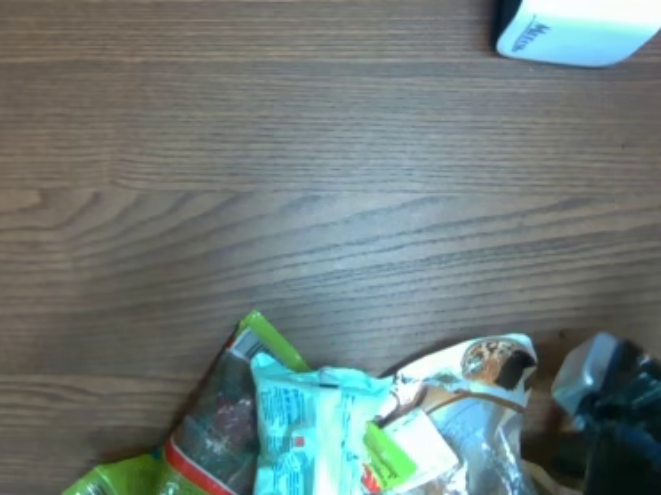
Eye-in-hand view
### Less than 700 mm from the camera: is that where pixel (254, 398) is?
yes

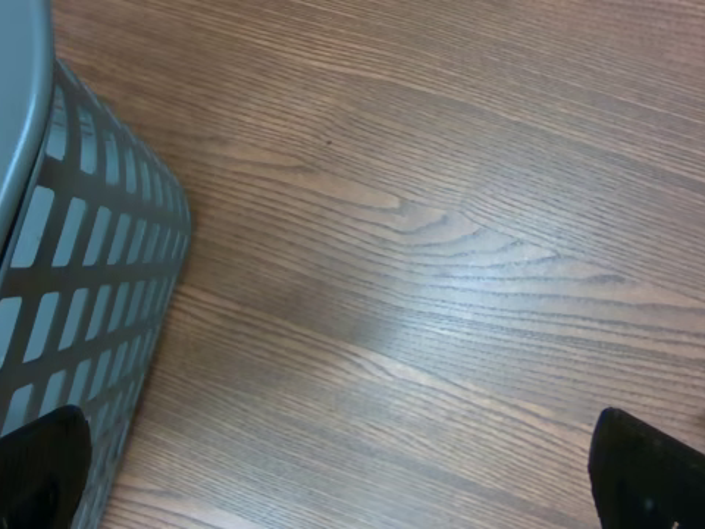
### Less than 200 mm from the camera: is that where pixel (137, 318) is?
no

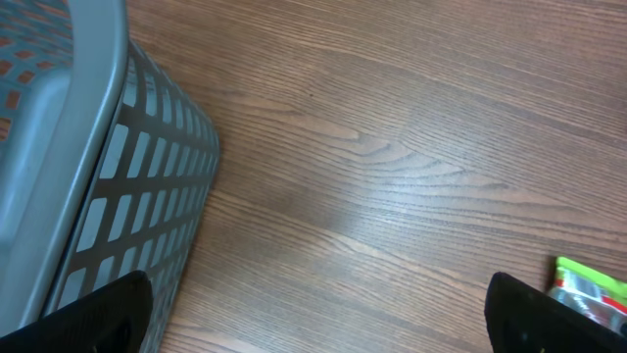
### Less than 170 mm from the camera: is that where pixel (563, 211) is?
no

